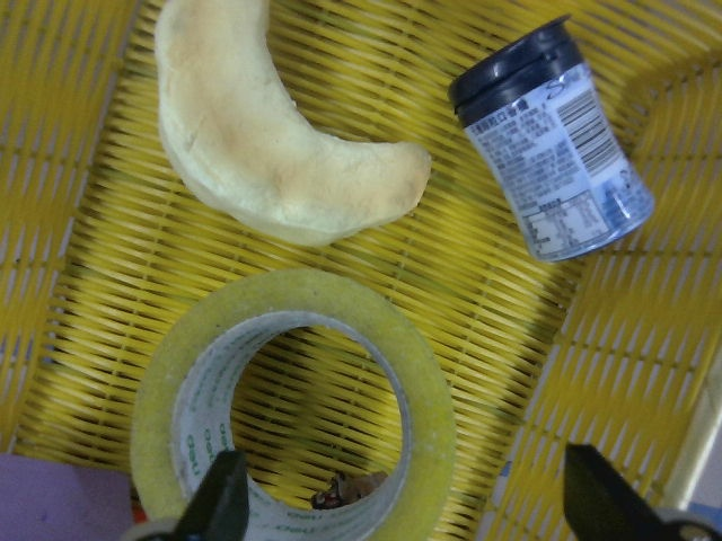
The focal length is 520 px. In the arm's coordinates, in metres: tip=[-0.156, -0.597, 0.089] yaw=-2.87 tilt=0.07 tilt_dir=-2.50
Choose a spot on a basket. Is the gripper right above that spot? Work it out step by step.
Basket: at (592, 348)
Going straight down, the gripper lands at: (399, 452)
Gap right in the image ~ 0.089 m
Gap up in the image ~ 0.018 m
Image right, in the arm's axes = (cos(yaw), sin(yaw)) = (cos(-2.87), sin(-2.87)) = (-0.963, -0.268)
Image up, in the arm's axes = (-sin(yaw), cos(yaw)) = (0.268, -0.963)
Move = gap right * image right + gap up * image up = 0.089 * (-0.963, -0.268) + 0.018 * (0.268, -0.963) = (-0.081, -0.041) m
New position = tip + move = (-0.156, -0.597) + (-0.081, -0.041) = (-0.237, -0.638) m
Length of the move = sqrt((-0.081)**2 + (-0.041)**2) = 0.091 m
Lined up (within 0.02 m)? 0.091 >= 0.02, so no
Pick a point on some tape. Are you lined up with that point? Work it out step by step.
Tape: at (182, 417)
Going straight down, the gripper lands at: (399, 452)
Gap right in the image ~ -0.073 m
Gap up in the image ~ 0.008 m
Image right, in the arm's axes = (cos(yaw), sin(yaw)) = (cos(-2.87), sin(-2.87)) = (-0.963, -0.268)
Image up, in the arm's axes = (-sin(yaw), cos(yaw)) = (0.268, -0.963)
Move = gap right * image right + gap up * image up = -0.073 * (-0.963, -0.268) + 0.008 * (0.268, -0.963) = (0.072, 0.012) m
New position = tip + move = (-0.156, -0.597) + (0.072, 0.012) = (-0.084, -0.585) m
Length of the move = sqrt(0.072**2 + 0.012**2) = 0.073 m
Lined up (within 0.02 m)? 0.073 >= 0.02, so no
